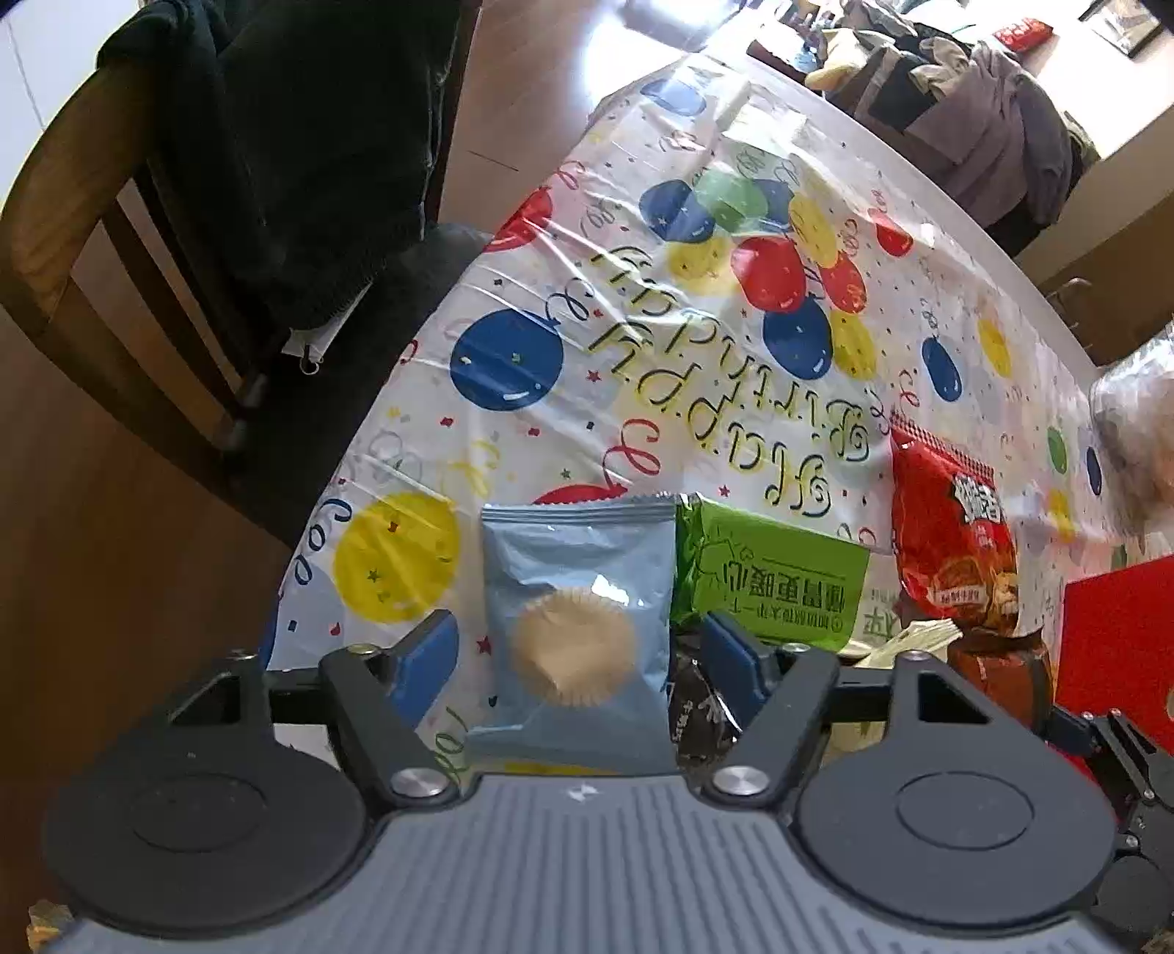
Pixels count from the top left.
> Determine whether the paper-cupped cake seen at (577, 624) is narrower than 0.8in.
Nope
